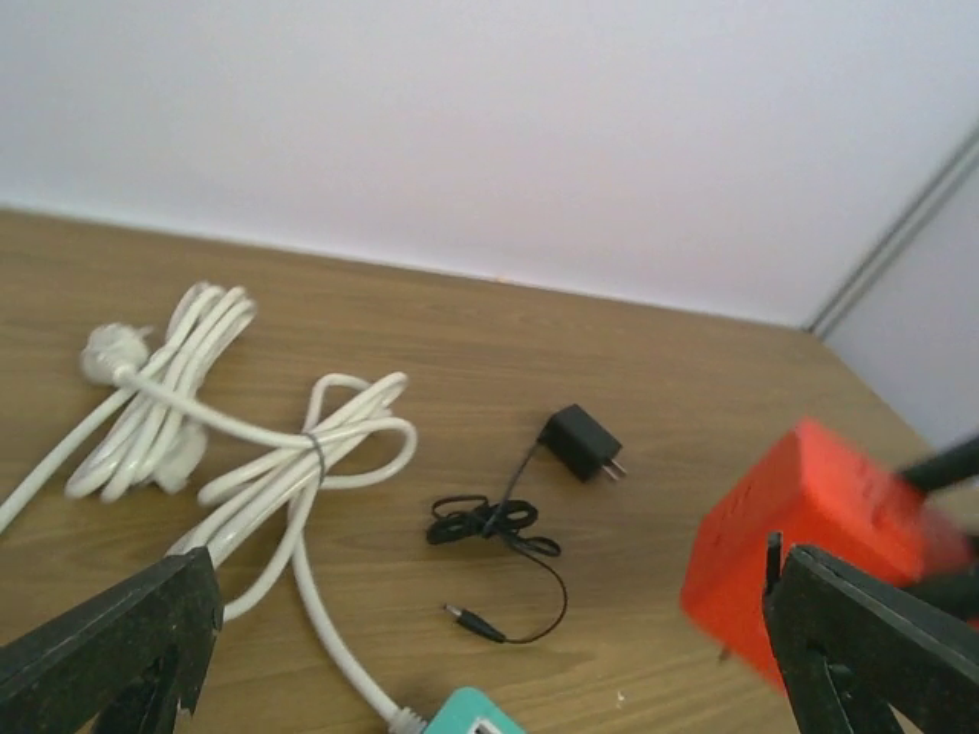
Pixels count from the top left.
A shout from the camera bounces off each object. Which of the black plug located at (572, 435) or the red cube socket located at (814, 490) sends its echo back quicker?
the red cube socket
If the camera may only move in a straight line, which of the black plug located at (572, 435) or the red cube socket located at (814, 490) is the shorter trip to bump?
the red cube socket
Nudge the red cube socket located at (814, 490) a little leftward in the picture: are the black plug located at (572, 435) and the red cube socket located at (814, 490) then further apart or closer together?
closer together
